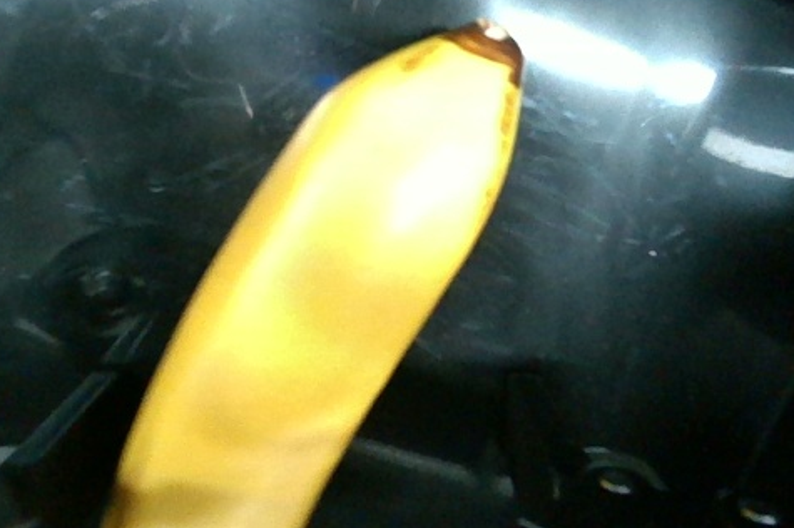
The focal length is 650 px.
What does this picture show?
It shows part of a yellow banana with a dark brown tip over a shiny, scratched black surface that reflects a bright light.

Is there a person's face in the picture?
No, there is no face in the picture.

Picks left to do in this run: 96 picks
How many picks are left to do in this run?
There are 96 picks left to do in this run.

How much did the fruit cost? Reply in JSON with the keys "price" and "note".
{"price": null, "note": "The price can't be told from the photo."}

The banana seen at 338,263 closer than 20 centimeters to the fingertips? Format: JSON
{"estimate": true}

